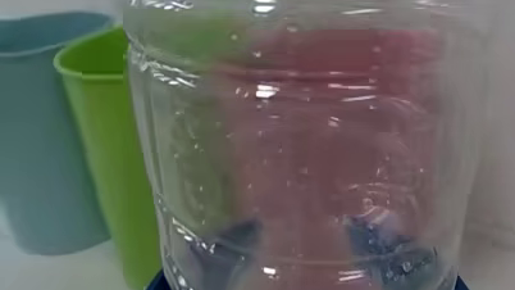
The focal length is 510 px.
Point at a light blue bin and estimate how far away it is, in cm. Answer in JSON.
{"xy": [45, 186], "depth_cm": 49.9}
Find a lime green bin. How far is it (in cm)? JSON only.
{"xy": [95, 77], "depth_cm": 37.4}
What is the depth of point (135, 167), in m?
0.405
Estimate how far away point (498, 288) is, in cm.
43.3
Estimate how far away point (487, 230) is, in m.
0.489
